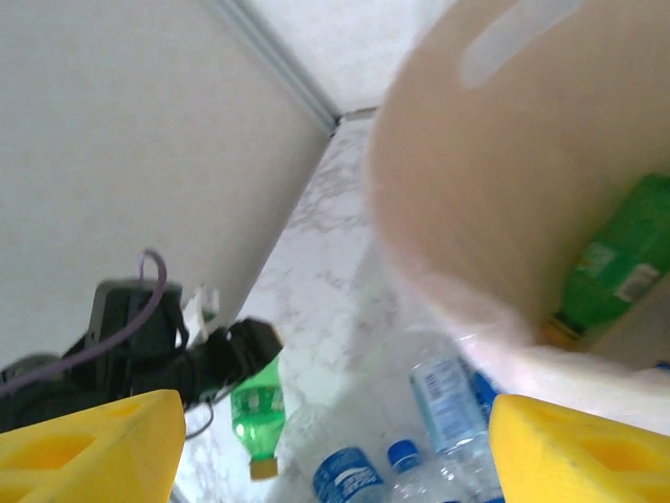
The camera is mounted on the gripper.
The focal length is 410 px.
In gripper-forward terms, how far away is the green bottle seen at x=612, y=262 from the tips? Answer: About 0.23 meters
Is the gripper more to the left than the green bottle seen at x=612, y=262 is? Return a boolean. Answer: True
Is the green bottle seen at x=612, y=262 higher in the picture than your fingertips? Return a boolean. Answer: True
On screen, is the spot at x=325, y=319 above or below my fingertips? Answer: Above
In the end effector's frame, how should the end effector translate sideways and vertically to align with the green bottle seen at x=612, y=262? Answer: Right 0.22 meters; down 0.07 meters
